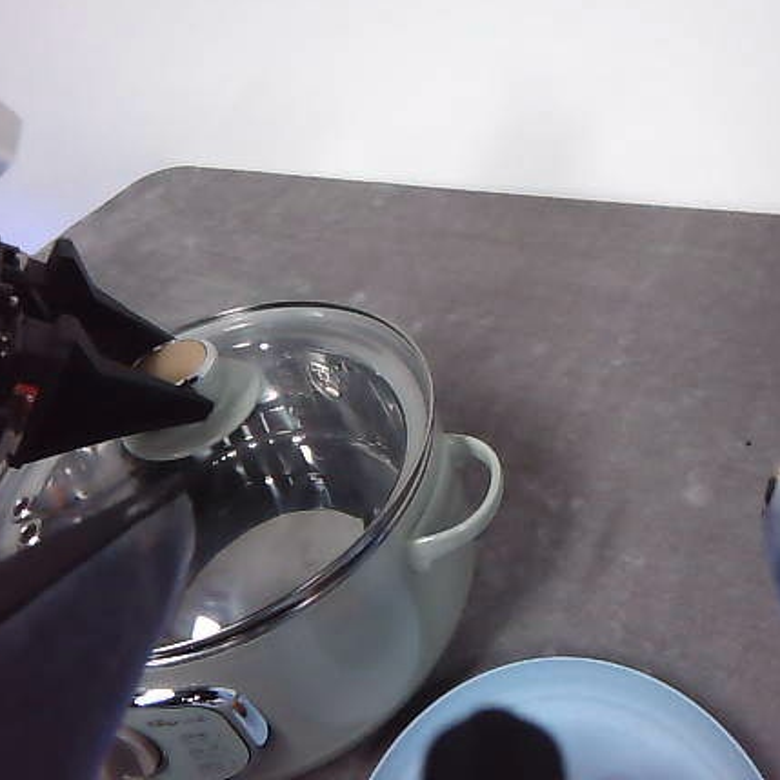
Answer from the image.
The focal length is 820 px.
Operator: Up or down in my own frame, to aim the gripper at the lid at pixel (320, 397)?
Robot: Shift down.
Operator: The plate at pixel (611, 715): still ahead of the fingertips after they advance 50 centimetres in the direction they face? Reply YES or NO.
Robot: NO
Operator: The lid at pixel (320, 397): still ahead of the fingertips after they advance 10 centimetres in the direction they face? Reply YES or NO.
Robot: YES
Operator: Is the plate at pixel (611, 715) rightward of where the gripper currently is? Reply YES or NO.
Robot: YES
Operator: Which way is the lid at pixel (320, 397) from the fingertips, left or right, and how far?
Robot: Around 9.7 centimetres left.
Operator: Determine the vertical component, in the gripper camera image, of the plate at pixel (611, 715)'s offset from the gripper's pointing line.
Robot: It's 25.6 centimetres down.
